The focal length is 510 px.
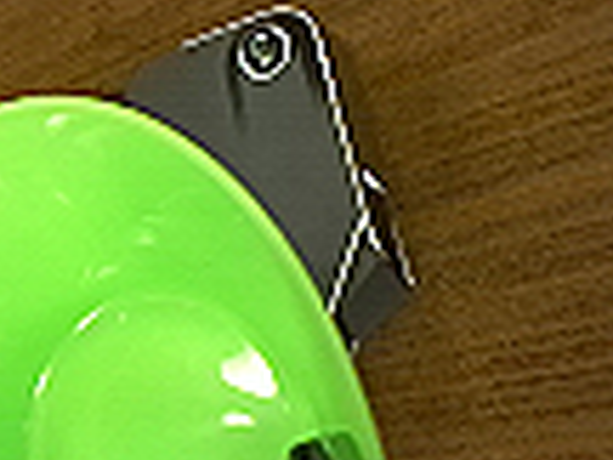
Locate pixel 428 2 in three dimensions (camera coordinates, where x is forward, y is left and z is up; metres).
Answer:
(0.773, -0.174, 0.329)

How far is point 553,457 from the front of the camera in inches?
28.86

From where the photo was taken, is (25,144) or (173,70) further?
(173,70)

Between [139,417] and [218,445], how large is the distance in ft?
0.097

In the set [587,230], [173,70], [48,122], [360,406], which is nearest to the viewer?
[360,406]

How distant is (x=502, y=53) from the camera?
741 mm

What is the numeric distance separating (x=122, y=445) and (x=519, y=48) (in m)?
0.739

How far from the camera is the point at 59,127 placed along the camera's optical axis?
0.152 meters

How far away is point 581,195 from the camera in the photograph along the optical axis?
27.87 inches

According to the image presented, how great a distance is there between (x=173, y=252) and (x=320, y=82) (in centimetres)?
38.3

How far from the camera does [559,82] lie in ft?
2.376

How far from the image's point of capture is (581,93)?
0.727 m

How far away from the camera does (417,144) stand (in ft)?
2.516

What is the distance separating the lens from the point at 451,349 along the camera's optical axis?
0.763 metres

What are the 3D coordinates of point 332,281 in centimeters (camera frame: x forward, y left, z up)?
(48.4, -2.3, -4.8)

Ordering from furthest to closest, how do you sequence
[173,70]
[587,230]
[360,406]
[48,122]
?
[587,230] → [173,70] → [48,122] → [360,406]

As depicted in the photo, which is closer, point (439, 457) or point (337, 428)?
point (337, 428)

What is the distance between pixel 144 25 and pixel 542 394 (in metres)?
0.876

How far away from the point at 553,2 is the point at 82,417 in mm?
777

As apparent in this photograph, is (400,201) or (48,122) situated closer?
(48,122)

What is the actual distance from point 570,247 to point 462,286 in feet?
0.466

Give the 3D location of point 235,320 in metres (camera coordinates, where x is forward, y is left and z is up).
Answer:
(0.167, 0.023, -0.030)

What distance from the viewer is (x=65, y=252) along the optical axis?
0.560 ft
